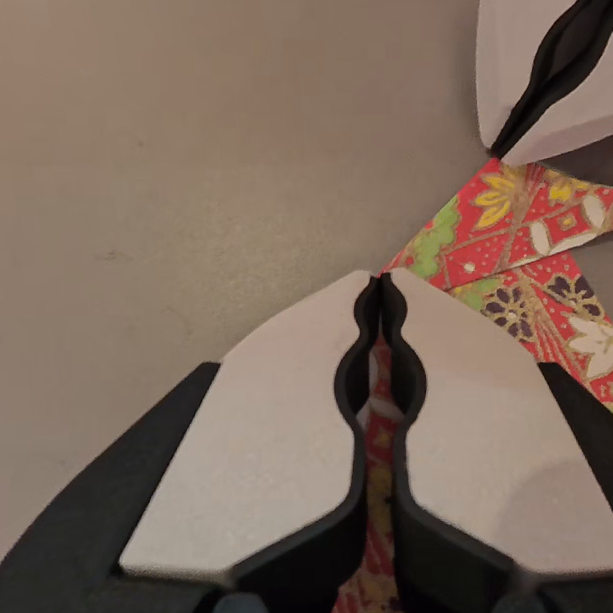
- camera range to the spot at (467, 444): 7.6cm
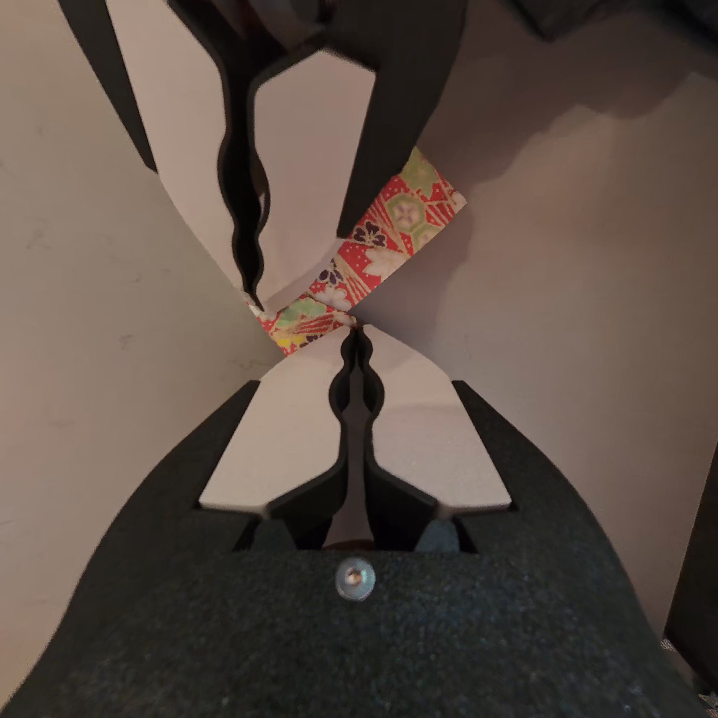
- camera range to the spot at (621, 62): 14.5cm
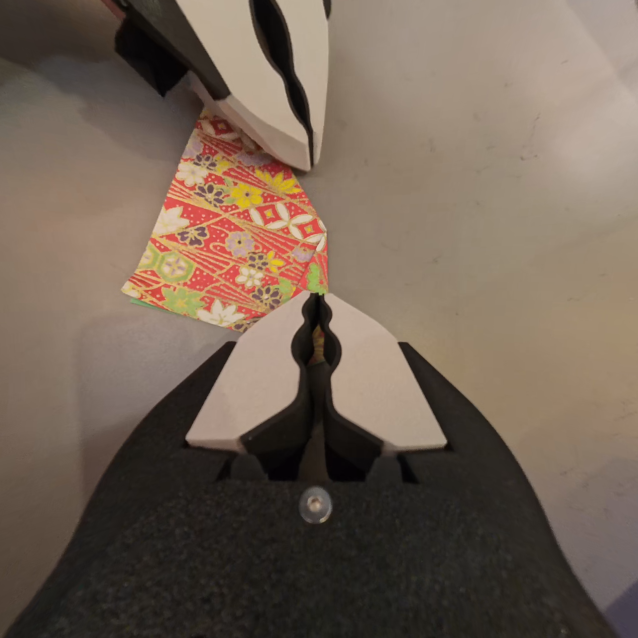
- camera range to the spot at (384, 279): 15.2cm
